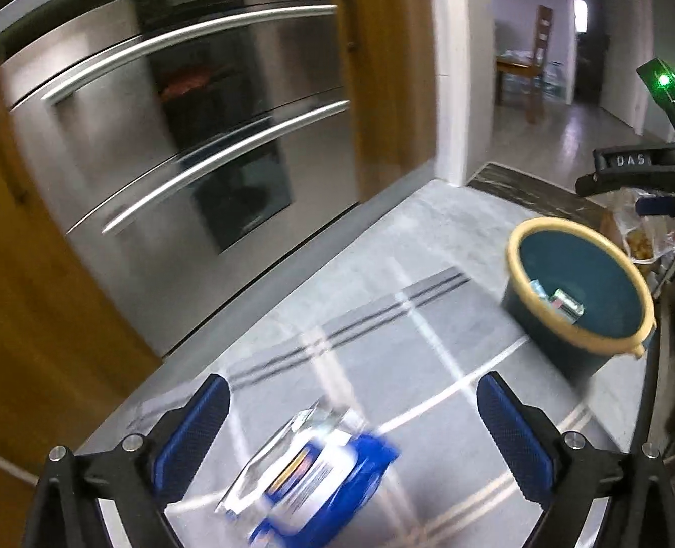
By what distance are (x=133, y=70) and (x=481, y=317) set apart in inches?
22.35

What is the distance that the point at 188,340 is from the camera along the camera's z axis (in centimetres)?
55.6

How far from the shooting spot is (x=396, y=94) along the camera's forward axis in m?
0.710

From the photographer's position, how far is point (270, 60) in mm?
431

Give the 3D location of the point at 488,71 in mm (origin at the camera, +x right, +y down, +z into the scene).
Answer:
(517, -728, 823)

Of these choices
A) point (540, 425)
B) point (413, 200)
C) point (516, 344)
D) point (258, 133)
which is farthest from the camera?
point (413, 200)

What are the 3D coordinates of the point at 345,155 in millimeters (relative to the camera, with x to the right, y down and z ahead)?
(16, -273, 676)

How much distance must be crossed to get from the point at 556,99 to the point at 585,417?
331.2 centimetres

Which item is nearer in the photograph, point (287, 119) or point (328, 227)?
point (287, 119)

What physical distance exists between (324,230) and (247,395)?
0.492m

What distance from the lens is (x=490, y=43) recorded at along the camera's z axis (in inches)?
29.92

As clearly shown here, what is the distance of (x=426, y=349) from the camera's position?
13.09 inches

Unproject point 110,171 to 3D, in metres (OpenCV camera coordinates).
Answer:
(-0.316, -0.147, 0.328)

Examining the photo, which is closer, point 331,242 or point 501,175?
point 331,242

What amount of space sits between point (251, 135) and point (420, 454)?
525mm

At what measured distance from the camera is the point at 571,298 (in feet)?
1.476

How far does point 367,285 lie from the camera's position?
0.733m

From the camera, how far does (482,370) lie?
30.0 centimetres

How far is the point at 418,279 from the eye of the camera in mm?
724

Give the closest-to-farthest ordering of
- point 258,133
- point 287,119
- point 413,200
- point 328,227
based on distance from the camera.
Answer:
point 258,133
point 287,119
point 328,227
point 413,200

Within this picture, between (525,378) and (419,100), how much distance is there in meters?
0.816

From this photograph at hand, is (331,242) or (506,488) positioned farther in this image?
(331,242)

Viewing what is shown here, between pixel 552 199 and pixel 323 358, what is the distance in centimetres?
105.7
